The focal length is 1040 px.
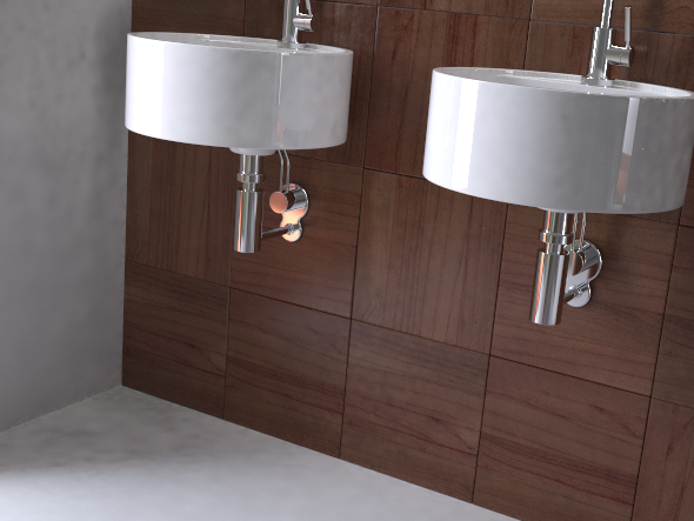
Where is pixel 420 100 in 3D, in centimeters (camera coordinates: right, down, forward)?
(14, -31, 199)

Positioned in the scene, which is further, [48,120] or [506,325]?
[48,120]

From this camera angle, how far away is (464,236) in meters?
2.00

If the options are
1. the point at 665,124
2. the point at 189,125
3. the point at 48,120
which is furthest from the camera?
the point at 48,120

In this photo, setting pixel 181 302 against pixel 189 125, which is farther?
pixel 181 302

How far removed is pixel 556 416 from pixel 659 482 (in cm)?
22

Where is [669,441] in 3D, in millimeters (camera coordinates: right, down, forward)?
(577, 324, 1851)

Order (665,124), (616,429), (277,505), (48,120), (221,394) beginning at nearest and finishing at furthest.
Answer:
(665,124) → (616,429) → (277,505) → (48,120) → (221,394)

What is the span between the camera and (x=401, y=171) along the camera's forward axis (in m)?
2.04

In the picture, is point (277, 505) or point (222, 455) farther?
point (222, 455)

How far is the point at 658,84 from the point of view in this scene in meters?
1.75

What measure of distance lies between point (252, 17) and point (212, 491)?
38.1 inches

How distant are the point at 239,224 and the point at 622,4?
821 millimetres

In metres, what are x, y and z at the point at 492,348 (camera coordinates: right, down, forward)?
(0.28, 0.17, 2.01)

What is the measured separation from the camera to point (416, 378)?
83.0 inches

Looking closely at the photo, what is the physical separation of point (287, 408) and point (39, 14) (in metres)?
0.97

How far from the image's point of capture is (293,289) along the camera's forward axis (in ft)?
7.32

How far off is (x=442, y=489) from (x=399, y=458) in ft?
0.37

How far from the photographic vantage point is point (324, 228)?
216 centimetres

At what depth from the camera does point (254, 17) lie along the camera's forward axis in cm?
216

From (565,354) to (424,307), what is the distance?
300 millimetres

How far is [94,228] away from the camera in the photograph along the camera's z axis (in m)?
2.37

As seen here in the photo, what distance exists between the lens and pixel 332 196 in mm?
2137
